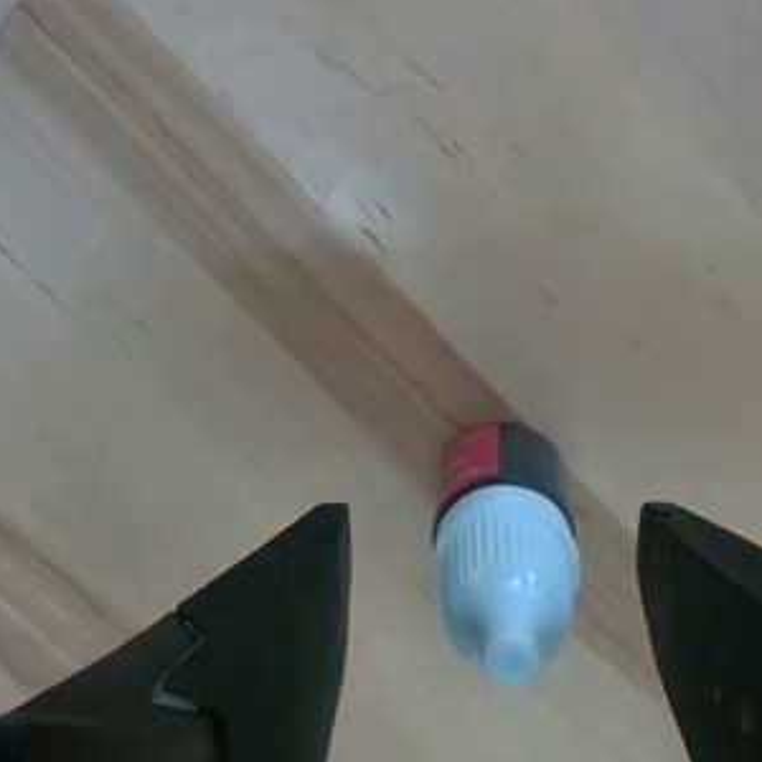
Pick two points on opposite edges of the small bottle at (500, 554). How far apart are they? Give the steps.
True span ≈ 1.7 cm
Opposite edges: (433, 567), (575, 541)
Apparent span = √((575 - 433)² + (567 - 541)²) = 144 px
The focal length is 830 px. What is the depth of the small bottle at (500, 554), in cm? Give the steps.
Depth = focal length · true span / apparent span = 830 · 1.7 / 144 = 9.8 cm
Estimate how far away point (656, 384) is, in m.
0.122
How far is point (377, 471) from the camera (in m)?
0.129
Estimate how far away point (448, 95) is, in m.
0.112
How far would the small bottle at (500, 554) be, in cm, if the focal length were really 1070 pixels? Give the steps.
Depth = focal length · true span / apparent span = 1070 · 1.7 / 144 = 12.6 cm
